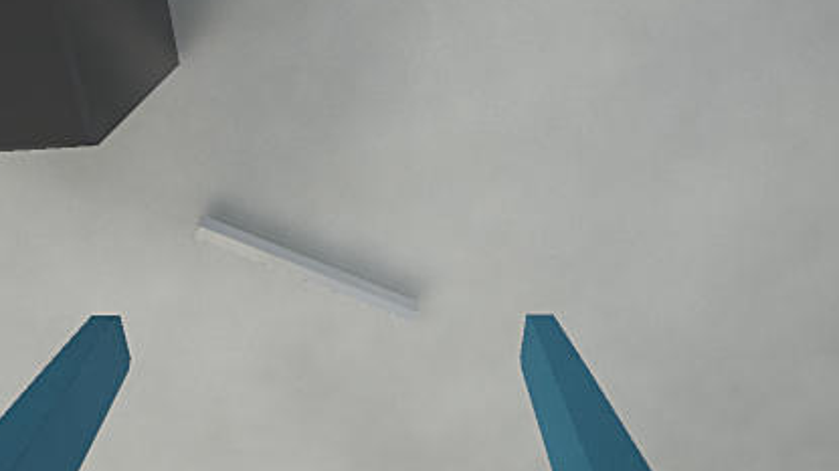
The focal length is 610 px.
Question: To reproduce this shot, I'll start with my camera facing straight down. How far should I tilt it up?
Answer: 29°

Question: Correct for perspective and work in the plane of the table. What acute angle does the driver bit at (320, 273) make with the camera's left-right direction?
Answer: 30°

